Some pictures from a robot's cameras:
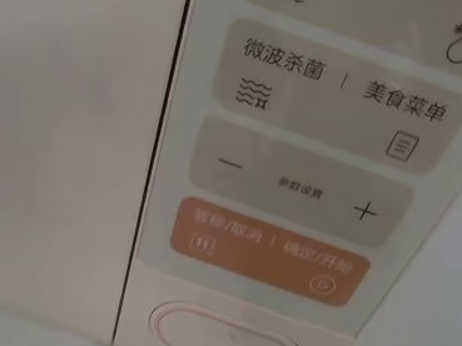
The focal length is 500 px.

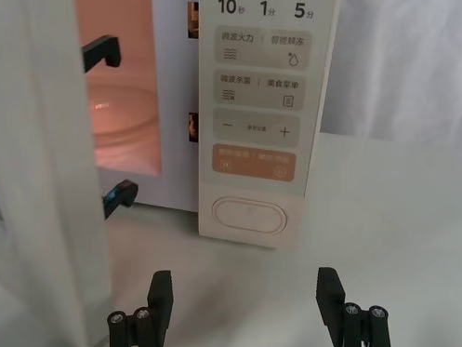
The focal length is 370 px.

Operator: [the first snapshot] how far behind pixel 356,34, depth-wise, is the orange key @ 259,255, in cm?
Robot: 3.7 cm
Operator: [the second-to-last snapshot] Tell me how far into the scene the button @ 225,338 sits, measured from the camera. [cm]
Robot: 17.2 cm
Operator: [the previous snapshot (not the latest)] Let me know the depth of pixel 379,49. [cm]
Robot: 11.2 cm
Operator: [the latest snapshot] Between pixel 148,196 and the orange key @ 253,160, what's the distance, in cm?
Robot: 11.0 cm
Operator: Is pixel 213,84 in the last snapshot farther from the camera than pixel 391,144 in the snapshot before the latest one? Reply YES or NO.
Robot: YES
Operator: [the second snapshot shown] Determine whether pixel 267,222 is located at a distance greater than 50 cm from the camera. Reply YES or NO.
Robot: NO
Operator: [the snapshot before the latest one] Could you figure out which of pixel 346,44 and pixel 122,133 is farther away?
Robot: pixel 122,133
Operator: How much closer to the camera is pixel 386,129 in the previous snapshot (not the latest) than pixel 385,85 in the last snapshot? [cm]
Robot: 43.8 cm
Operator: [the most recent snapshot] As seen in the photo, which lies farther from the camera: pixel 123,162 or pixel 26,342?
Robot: pixel 123,162
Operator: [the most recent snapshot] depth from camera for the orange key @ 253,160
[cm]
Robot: 25.7 cm
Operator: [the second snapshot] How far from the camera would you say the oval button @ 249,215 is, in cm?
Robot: 28.1 cm
